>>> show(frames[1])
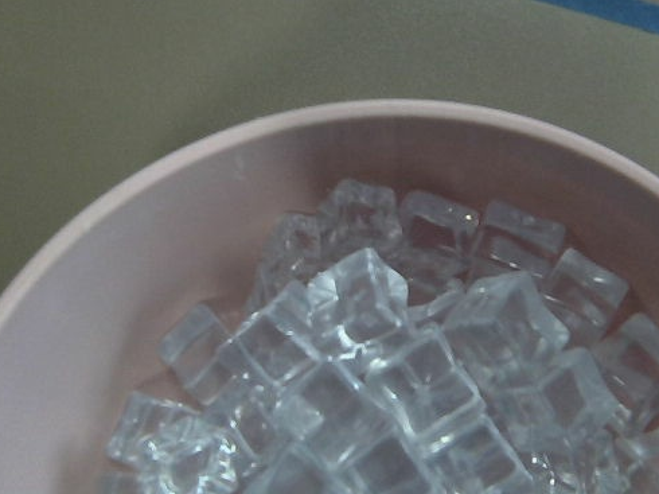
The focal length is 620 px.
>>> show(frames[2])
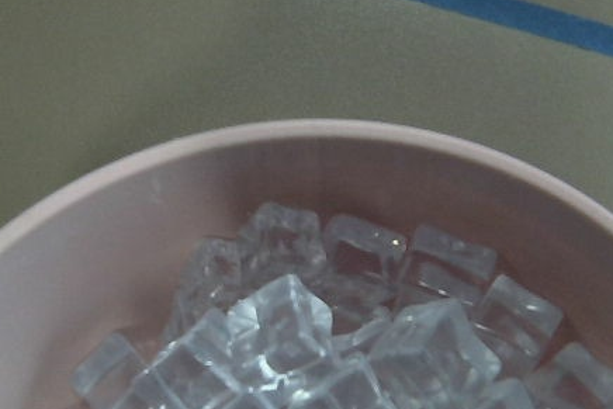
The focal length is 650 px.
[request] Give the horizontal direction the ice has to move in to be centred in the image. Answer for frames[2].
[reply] left
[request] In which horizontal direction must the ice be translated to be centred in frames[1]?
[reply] left
